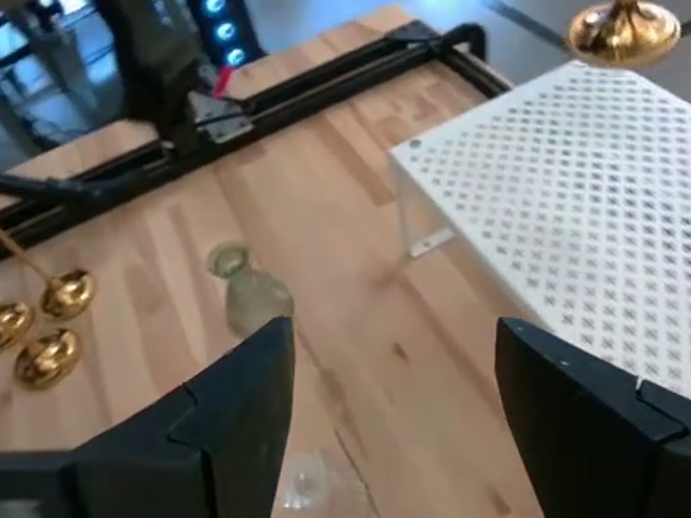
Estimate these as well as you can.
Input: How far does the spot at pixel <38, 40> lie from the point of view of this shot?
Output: 2.516 meters or so.
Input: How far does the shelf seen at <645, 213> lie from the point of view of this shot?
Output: 0.339 meters or so.
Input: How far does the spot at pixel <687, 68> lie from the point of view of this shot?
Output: 1.864 meters or so.
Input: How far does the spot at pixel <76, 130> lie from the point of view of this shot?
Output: 2.315 meters or so.
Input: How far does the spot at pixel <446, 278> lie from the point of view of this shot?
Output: 0.502 meters or so.
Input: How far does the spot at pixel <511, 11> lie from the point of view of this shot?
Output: 2.281 meters or so.
